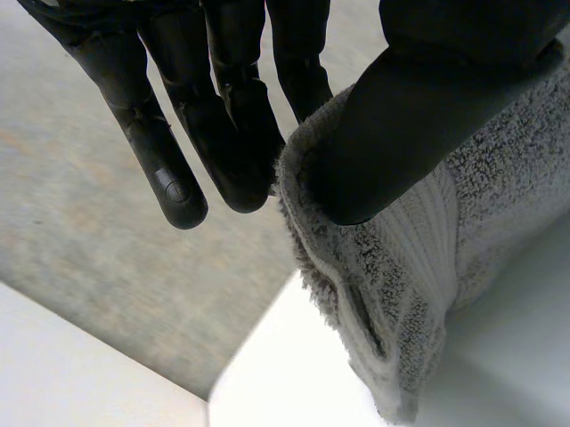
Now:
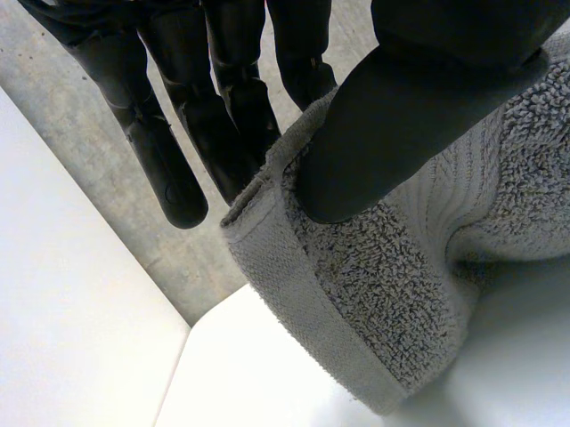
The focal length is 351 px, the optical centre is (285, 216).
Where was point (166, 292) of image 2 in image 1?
[174, 379]
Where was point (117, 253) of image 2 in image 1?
[121, 366]
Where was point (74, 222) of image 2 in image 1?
[77, 359]
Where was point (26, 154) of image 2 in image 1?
[11, 315]
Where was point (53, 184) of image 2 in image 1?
[45, 331]
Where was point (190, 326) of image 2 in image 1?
[206, 401]
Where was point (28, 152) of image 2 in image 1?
[12, 312]
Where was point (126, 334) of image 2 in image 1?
out of view
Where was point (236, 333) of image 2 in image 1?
[251, 400]
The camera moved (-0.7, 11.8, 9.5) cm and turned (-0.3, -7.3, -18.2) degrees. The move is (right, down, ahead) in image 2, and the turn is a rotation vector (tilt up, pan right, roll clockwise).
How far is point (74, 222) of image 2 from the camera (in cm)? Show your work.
Same point in image 1: (77, 359)
Lens distortion: small
With the camera's turn undone = (77, 359) rotated by (0.3, 7.3, 18.2) degrees = (103, 287)
Parallax in y = 287 - 222 = 65 px
Pixels from centre = 287 - 216 = 71 px
Depth = (focal length · move down - pixels from centre · move ahead) / parallax = (351 · 11.8 - 71 · 9.5) / 65 = (4141.8 - 674.5) / 65 = 3467.3 / 65 = 53.3 cm
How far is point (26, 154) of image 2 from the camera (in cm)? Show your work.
Same point in image 1: (11, 315)
Lens distortion: small
With the camera's turn undone = (11, 315) rotated by (0.3, 7.3, 18.2) degrees = (62, 229)
Parallax in y = 229 - 154 = 75 px
Pixels from centre = 229 - 216 = 13 px
Depth = (focal length · move down - pixels from centre · move ahead) / parallax = (351 · 11.8 - 13 · 9.5) / 75 = (4141.8 - 123.5) / 75 = 4018.3 / 75 = 53.6 cm
